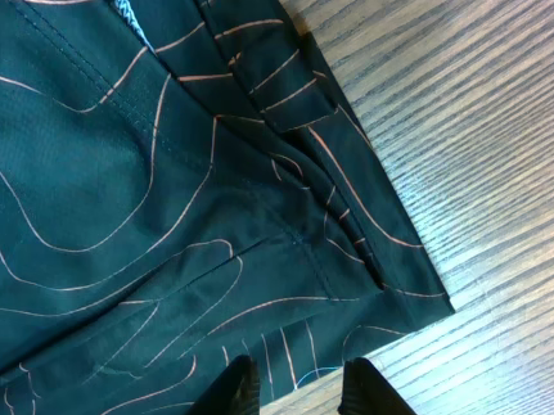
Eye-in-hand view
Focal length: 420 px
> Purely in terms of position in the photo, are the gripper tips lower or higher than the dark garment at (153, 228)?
Lower.
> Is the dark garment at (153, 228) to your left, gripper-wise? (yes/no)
Yes.
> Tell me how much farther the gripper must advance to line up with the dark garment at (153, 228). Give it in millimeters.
66 mm.
